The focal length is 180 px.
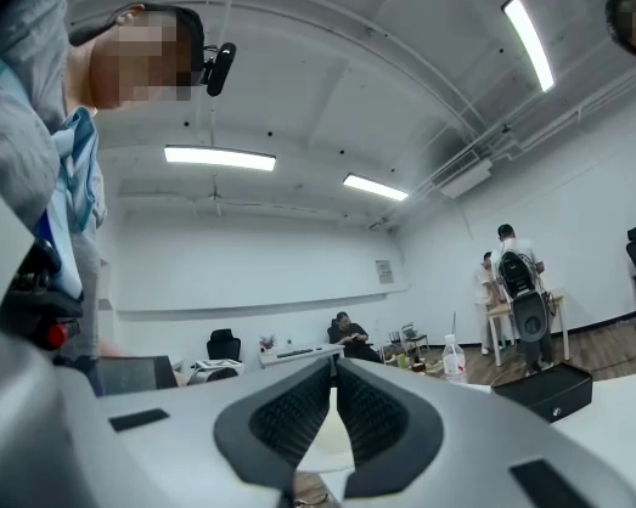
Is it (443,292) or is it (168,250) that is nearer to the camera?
(168,250)

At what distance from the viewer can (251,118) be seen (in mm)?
1968

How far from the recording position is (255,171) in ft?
8.66

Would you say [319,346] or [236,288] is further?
[236,288]

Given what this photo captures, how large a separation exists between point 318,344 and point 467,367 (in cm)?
229.5

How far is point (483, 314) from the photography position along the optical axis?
2213 millimetres

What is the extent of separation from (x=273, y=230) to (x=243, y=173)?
112.0cm

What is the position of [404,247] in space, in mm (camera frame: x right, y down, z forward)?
(2117, -186, 4230)

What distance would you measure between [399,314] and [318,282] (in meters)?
2.05

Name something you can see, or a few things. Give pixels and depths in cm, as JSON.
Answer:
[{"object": "plate", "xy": [322, 438], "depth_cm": 38.7}]

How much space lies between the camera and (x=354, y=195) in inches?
136.10

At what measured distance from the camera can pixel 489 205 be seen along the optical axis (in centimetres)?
244.5

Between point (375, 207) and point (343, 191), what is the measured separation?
98.2 cm

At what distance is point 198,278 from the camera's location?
2.60m

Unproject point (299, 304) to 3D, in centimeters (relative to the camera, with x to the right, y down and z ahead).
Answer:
(-32.3, 87.2, 310.0)

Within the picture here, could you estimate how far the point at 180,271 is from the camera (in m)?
2.53

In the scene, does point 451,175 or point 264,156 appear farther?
point 451,175

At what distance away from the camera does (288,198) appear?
317.8 centimetres
